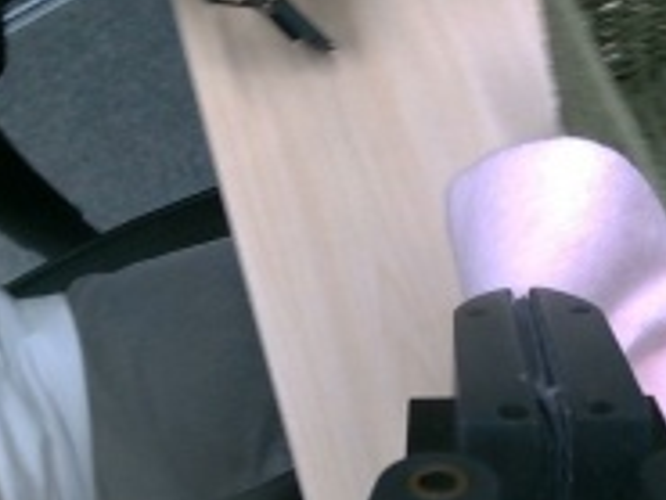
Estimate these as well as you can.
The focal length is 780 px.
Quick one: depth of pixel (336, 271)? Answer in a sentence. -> Along the camera's viewing axis, pixel (336, 271) is 40.9 cm out.
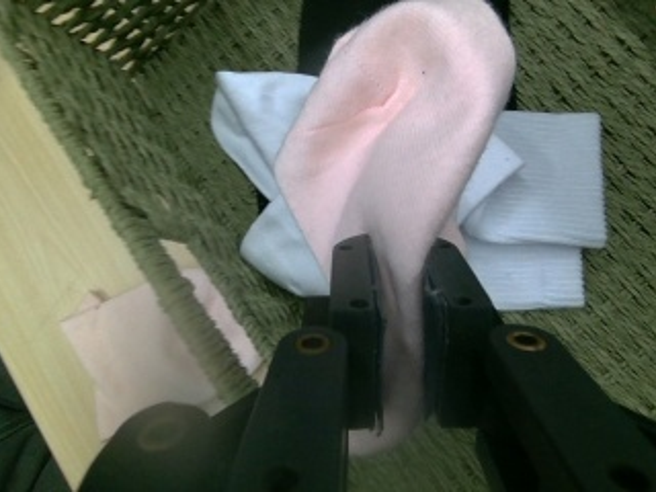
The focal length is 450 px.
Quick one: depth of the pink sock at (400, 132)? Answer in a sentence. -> Along the camera's viewing axis, the pink sock at (400, 132) is 10.4 cm out.
